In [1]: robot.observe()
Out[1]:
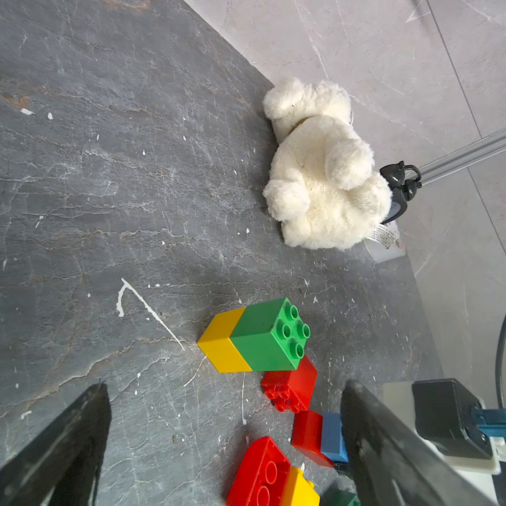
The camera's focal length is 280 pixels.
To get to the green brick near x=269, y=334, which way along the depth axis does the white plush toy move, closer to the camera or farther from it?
closer

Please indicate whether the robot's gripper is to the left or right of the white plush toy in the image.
left

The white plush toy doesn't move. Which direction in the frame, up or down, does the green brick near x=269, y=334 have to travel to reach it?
up

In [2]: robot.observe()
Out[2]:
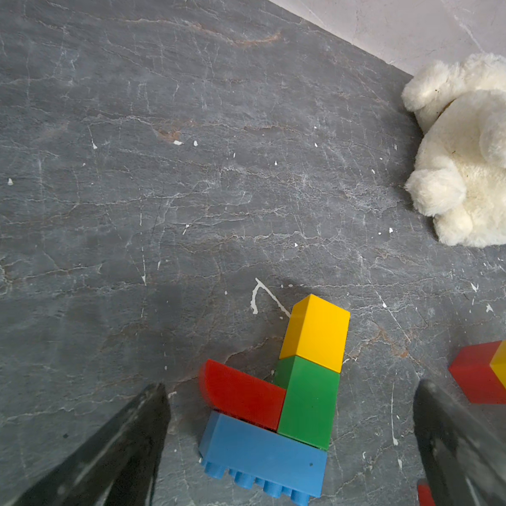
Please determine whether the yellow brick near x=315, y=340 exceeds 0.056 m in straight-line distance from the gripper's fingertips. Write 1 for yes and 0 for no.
1

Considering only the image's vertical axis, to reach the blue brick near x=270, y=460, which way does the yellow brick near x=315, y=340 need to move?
down

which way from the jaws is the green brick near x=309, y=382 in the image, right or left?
right

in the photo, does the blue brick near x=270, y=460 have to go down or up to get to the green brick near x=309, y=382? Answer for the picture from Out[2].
up

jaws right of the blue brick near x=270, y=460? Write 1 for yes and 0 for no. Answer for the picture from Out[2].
1

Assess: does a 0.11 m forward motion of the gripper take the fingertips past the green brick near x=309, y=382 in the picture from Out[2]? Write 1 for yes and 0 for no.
1

